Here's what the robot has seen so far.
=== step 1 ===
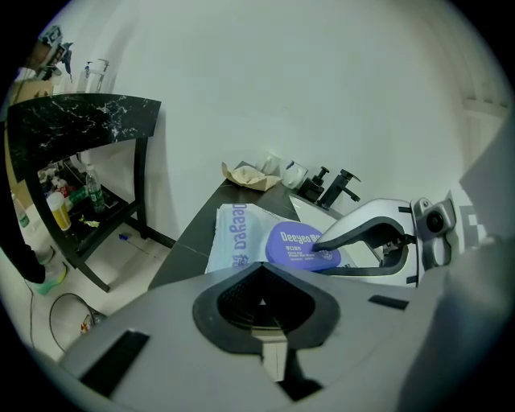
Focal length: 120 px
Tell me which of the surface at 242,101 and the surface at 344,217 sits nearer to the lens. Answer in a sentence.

The surface at 344,217 is the nearer one.

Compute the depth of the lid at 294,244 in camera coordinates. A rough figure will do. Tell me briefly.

Roughly 128 mm from the viewpoint.

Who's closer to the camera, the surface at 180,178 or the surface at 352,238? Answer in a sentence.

The surface at 352,238 is nearer the lens.

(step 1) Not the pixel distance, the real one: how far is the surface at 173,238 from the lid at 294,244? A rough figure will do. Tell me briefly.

~836 mm

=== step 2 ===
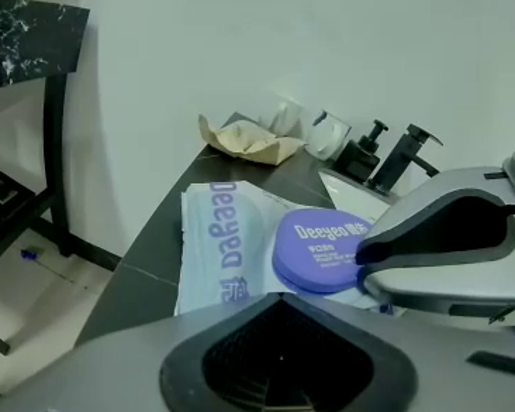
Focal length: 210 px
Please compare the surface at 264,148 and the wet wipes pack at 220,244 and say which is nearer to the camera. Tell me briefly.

Looks like the wet wipes pack at 220,244.

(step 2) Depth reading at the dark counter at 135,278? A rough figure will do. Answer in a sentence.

It's roughly 94 mm from the lens.

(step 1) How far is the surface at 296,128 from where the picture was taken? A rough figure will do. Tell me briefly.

Somewhere near 399 mm.

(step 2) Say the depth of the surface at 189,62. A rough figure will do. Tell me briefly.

Approximately 389 mm.

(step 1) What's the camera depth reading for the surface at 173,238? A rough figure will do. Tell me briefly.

Somewhere near 685 mm.

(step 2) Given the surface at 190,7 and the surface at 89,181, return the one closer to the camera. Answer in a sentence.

That would be the surface at 190,7.

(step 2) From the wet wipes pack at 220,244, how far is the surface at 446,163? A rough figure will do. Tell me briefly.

About 692 mm, straight-line.

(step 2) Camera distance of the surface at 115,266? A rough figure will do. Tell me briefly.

775 mm from the camera.

